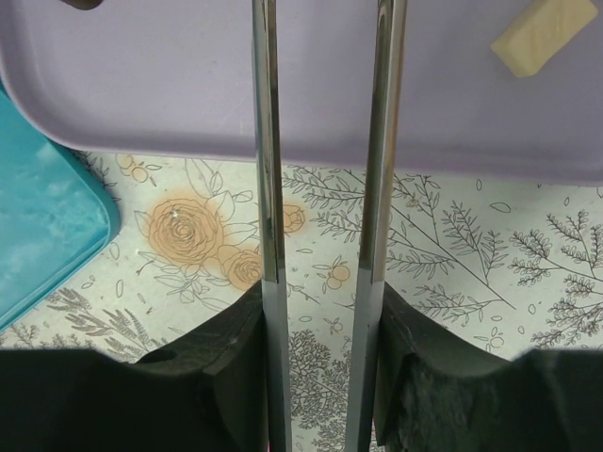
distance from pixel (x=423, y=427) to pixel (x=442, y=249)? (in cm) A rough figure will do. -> Around 17 cm.
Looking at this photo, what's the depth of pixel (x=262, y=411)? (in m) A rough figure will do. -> Around 0.10 m.
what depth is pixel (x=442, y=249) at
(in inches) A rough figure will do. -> Around 9 in.
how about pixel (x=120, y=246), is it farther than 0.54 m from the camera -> No.
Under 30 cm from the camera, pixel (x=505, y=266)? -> Yes.
